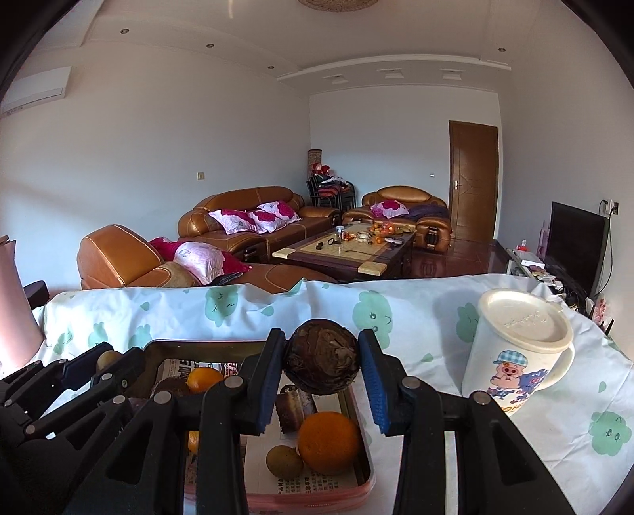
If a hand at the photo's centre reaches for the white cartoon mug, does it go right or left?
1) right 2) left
1) right
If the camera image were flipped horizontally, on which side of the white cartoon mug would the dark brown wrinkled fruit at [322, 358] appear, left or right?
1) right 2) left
1) right
